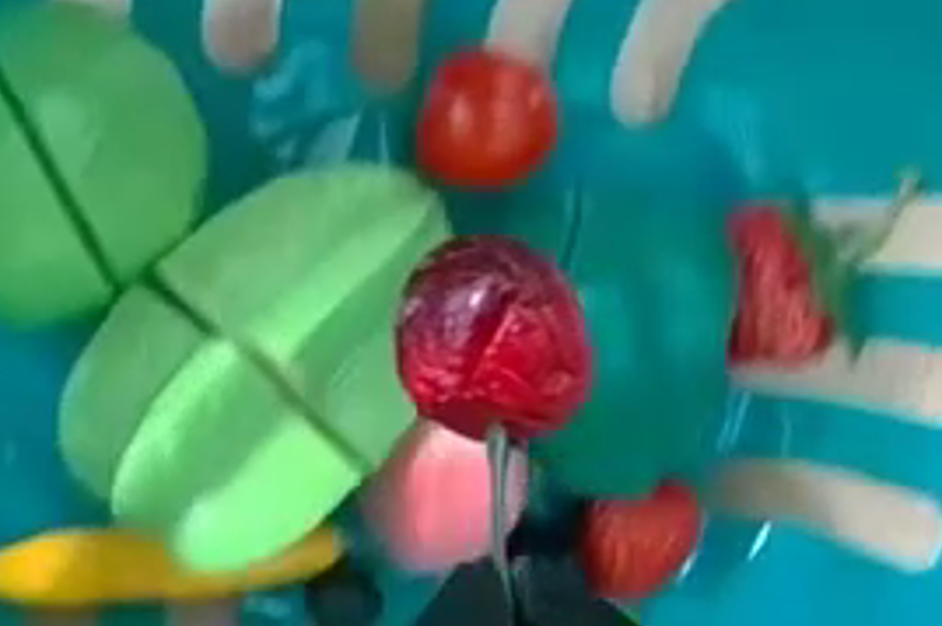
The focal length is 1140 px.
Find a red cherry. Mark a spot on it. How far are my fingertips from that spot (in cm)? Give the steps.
Where the fingertips would meet: pixel (529, 624), depth ≈ 11.0 cm
Red cherry: pixel (492, 103), depth ≈ 20.0 cm
Forward = object depth - fingertip depth = 20.0 - 11.0 = 9.0 cm
Right of the fingertips ≈ 0.2 cm
Down from the fingertips ≈ -7.6 cm
Straight-line distance = √(forward² + right² + down²) = √(9.0² + 0.2² + (-7.6)²) = 11.8 cm
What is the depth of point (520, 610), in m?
0.094
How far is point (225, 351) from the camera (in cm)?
17.7
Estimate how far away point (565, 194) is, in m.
0.211
